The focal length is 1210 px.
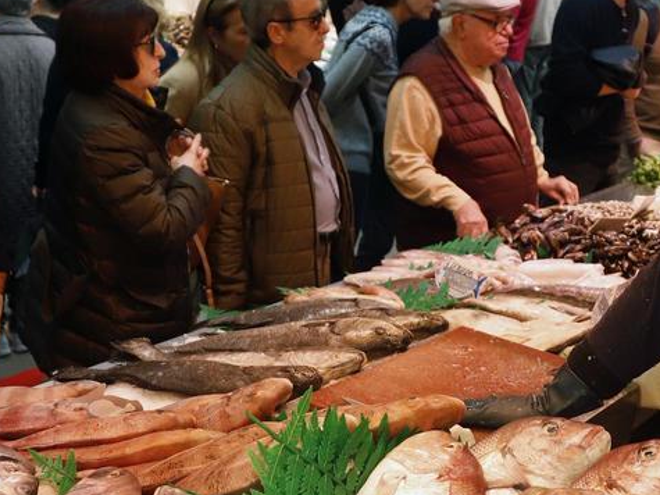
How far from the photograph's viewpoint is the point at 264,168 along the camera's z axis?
17.9 feet

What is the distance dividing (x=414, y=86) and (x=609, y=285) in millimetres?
1854

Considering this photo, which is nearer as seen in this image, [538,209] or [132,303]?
[132,303]

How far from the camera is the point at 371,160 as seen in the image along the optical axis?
23.7 feet

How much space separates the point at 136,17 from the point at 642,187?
345 cm

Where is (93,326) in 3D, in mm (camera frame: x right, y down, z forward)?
(-962, 321, 4970)

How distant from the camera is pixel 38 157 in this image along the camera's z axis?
6.49 m

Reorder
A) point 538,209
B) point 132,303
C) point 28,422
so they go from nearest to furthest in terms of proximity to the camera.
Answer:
1. point 28,422
2. point 132,303
3. point 538,209

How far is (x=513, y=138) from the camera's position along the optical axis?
6245 millimetres

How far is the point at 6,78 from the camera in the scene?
6.62 metres

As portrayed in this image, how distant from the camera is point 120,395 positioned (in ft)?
11.2

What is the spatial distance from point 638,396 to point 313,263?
2.75 metres

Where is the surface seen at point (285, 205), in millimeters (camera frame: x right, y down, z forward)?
(-199, -191, 5479)

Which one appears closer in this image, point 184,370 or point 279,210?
point 184,370

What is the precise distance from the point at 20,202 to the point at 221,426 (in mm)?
4289

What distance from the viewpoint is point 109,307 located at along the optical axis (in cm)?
495

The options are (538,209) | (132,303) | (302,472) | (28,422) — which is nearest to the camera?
(302,472)

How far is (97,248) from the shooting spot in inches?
192

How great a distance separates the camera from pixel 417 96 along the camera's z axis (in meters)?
6.04

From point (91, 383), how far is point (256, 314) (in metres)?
0.99

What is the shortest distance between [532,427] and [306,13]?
3313 mm

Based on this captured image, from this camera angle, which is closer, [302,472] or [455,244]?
[302,472]

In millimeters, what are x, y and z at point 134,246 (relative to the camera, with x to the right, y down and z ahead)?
(-786, -2, 4897)
